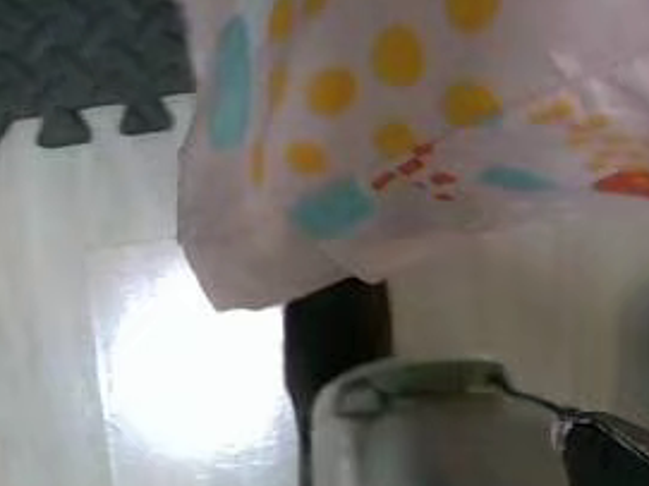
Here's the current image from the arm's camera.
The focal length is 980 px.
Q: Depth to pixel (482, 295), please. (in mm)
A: 648 millimetres.
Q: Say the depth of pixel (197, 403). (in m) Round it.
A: 0.65 metres.
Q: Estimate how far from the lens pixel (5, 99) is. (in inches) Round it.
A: 24 inches.
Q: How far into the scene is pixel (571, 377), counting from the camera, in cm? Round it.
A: 65 centimetres.
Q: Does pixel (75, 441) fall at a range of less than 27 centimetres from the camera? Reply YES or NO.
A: NO.
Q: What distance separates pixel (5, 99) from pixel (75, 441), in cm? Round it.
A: 23 centimetres.
